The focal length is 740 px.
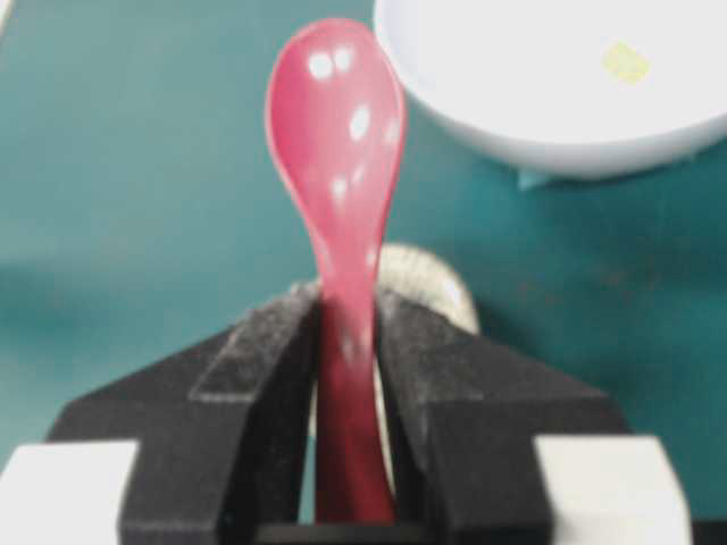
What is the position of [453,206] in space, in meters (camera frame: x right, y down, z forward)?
(0.038, -0.031, 0.293)

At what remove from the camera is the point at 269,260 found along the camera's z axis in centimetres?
30.0

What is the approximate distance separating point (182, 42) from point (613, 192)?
9.86 inches

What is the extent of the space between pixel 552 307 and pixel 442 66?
0.102 meters

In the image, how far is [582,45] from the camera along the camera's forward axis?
304 millimetres

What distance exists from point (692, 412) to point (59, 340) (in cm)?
23.8

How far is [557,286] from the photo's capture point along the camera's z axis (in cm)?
26.2

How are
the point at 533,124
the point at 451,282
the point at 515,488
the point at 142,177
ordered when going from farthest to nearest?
the point at 142,177 → the point at 533,124 → the point at 451,282 → the point at 515,488

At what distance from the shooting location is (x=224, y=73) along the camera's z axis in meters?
0.380

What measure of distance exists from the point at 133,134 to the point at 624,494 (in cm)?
34.1

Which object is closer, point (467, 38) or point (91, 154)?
point (467, 38)

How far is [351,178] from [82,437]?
10.6cm

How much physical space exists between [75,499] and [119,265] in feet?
0.860

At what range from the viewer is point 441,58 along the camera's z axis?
0.285 meters

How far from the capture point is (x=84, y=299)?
0.312 m

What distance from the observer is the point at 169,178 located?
1.124 ft

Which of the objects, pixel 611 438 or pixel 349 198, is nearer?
pixel 611 438

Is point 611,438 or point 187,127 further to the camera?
point 187,127

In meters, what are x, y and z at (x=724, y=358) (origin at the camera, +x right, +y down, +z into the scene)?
(0.115, 0.024, 0.233)

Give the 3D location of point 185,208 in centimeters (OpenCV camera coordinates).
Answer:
(-7.7, -3.3, 32.9)

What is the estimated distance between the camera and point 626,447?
0.252ft

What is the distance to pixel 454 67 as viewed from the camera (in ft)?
0.946

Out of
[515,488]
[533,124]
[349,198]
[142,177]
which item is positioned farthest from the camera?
[142,177]
